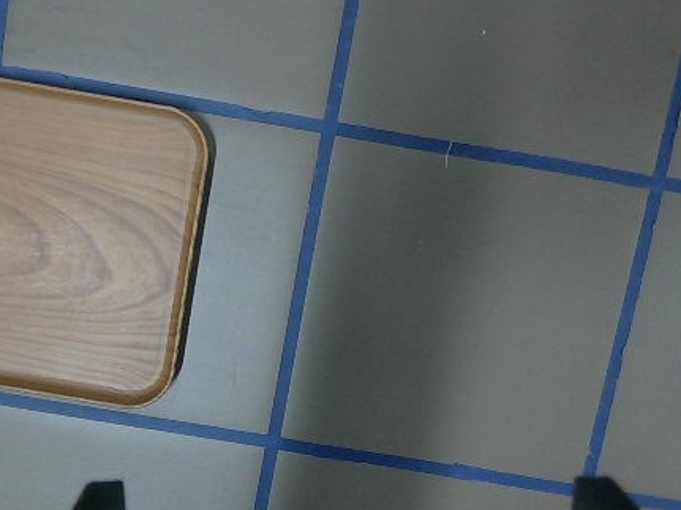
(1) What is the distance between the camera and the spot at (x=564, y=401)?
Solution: 567 millimeters
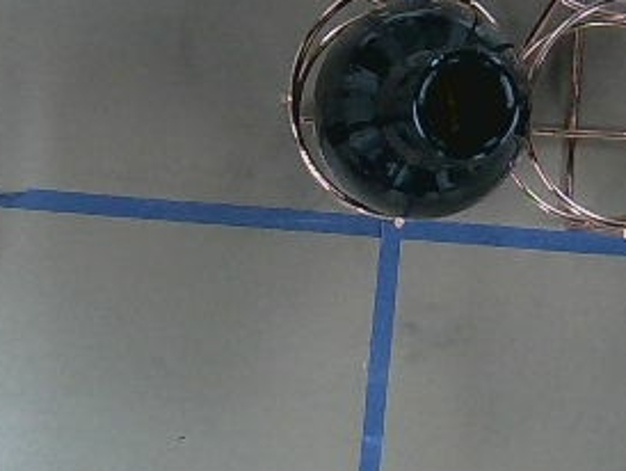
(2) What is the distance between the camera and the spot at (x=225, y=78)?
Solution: 503 millimeters
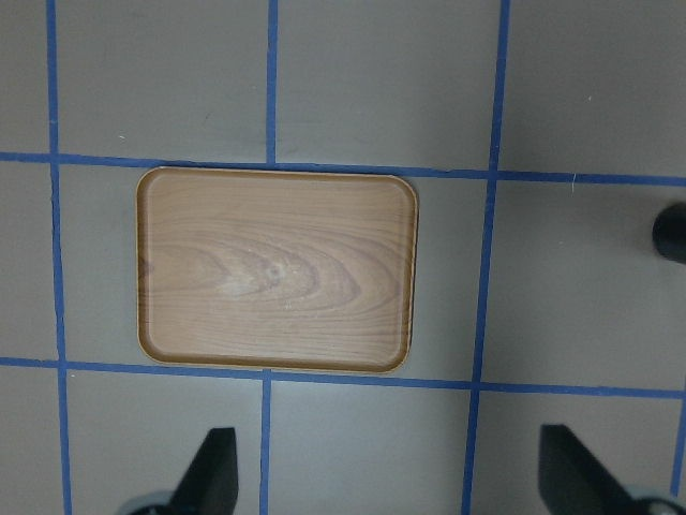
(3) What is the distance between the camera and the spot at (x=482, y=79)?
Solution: 526 millimeters
